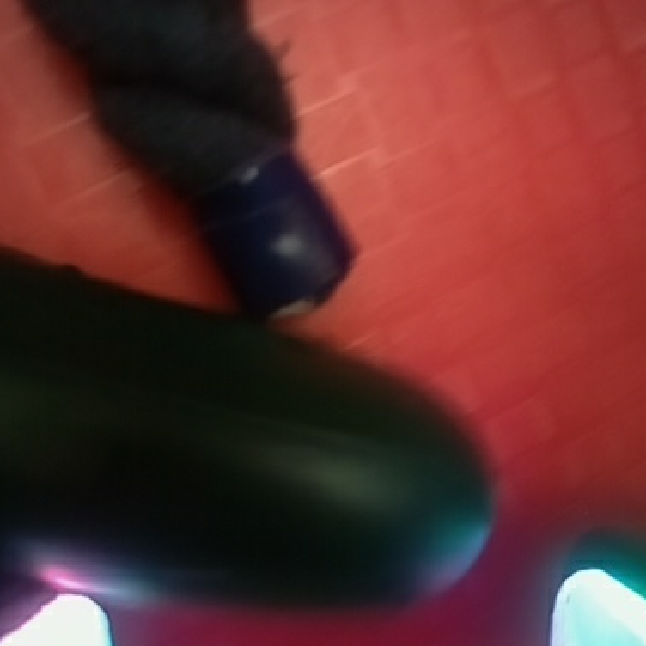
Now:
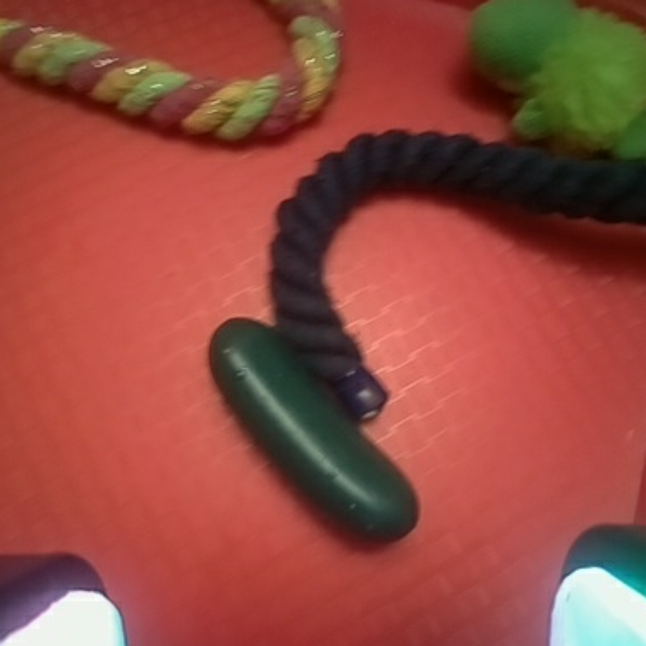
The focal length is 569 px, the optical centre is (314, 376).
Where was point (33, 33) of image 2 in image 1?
out of view
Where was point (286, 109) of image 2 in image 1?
out of view
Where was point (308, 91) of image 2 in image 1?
out of view
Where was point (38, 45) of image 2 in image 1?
out of view
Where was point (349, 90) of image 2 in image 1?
out of view
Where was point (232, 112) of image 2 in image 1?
out of view
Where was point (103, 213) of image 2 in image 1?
out of view
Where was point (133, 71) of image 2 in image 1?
out of view
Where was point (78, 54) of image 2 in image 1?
out of view
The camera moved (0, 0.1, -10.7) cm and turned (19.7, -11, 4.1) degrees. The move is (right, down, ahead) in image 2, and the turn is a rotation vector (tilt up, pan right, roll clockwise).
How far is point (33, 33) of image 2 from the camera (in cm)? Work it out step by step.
Match in image 1: out of view, so can't triangulate
Depth ≈ 17.5 cm
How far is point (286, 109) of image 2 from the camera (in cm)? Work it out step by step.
Match in image 1: out of view, so can't triangulate
Depth ≈ 17.7 cm
